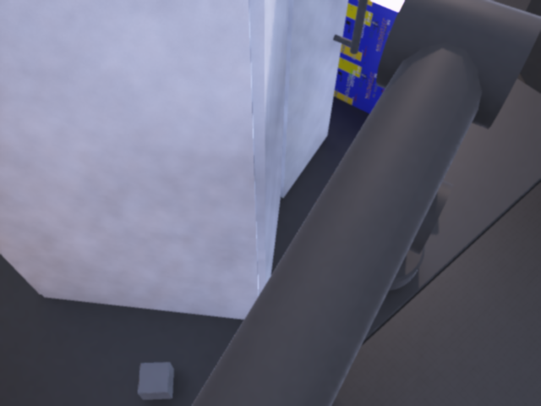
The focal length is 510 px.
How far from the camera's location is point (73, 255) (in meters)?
0.586

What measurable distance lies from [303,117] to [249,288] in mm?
253

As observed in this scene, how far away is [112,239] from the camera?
540mm

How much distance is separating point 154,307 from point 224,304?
10.9cm

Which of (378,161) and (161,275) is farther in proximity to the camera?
(161,275)

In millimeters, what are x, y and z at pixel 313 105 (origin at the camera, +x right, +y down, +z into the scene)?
(60, -138, 723)

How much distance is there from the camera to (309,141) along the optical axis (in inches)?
31.26

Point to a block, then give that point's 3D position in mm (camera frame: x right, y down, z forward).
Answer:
[155,381], at (-140, 217, 621)

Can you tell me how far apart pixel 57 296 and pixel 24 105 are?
1.348 feet

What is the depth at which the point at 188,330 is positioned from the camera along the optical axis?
693 mm

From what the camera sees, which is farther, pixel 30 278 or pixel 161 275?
pixel 30 278

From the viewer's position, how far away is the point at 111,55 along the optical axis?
1.051ft

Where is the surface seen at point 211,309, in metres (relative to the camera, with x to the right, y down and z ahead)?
(-0.079, 0.142, 0.682)

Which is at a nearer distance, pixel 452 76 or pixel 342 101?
pixel 452 76

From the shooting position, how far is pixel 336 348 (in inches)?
11.85

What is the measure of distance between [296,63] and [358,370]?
97.4 centimetres

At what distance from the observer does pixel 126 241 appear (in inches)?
21.24

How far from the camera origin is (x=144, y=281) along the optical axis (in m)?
0.626
